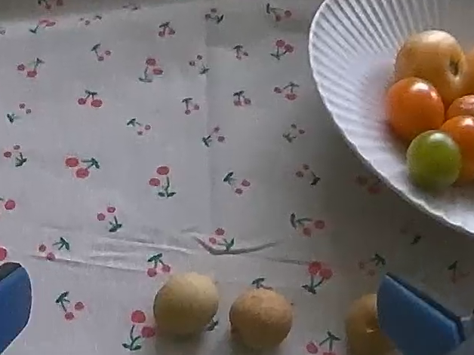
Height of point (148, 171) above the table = 0.0 centimeters
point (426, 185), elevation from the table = 4.1 centimeters
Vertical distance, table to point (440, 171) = 4.9 centimeters
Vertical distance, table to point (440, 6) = 3.3 centimeters
